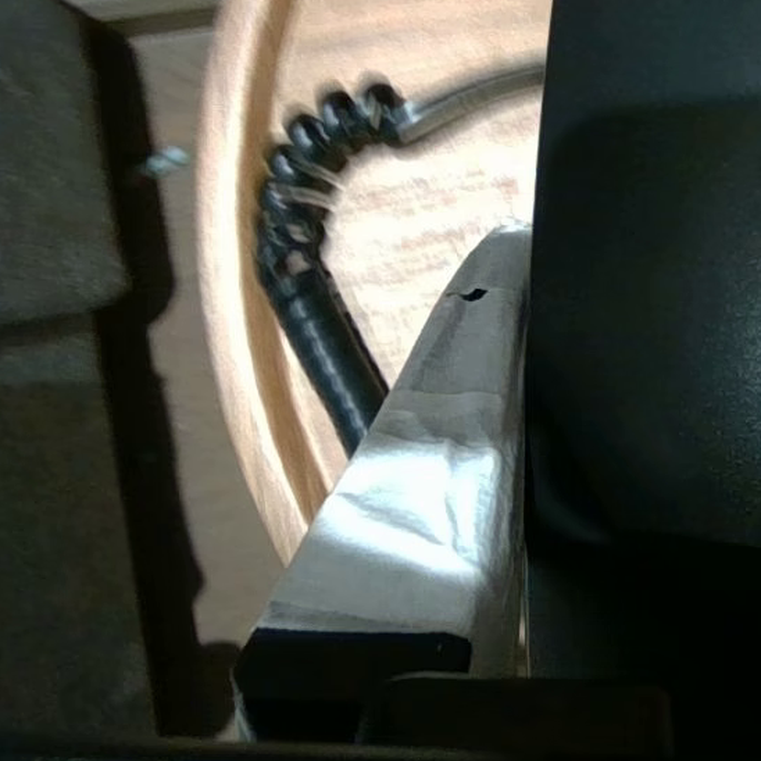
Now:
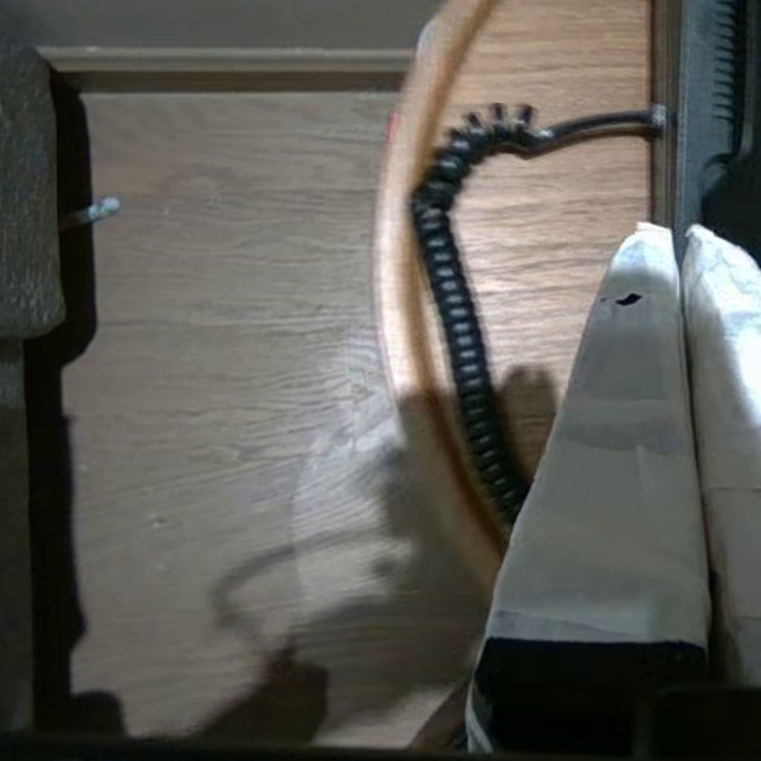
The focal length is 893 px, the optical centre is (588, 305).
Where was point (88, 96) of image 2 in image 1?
[136, 41]
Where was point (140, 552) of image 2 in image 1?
[243, 507]
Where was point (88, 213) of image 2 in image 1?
[149, 166]
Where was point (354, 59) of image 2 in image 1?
out of view
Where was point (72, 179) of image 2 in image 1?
[128, 133]
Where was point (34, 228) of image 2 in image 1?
[71, 196]
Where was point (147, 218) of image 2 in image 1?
hidden
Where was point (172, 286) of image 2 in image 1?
hidden
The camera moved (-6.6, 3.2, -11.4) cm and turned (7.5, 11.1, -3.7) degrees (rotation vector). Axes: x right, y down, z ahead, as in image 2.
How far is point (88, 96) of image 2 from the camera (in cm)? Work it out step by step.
Same point in image 1: (136, 41)
Lens distortion: small
With the camera's turn undone = (136, 41) rotated by (-7.5, -11.1, 3.7) degrees = (-70, 103)
Shift in x = -70 - 88 = -158 px
Pixels from centre = -70 - 588 = -658 px
Depth = (focal length * move right - pixels from centre * move ahead) / shift = (893 * (-6.6) - (-658) * (-11.4)) / (-158) = (-5893.8 - 7501.2) / (-158) = -13395 / (-158) = 84.8 cm
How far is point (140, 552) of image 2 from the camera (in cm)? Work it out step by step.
Same point in image 1: (243, 507)
Lens distortion: small
With the camera's turn undone = (243, 507) rotated by (-7.5, -11.1, 3.7) degrees = (-14, 631)
Shift in x = -14 - 140 = -154 px
Pixels from centre = -14 - 588 = -602 px
Depth = (focal length * move right - pixels from centre * move ahead) / shift = (893 * (-6.6) - (-602) * (-11.4)) / (-154) = (-5893.8 - 6862.8) / (-154) = -12756.6 / (-154) = 82.8 cm
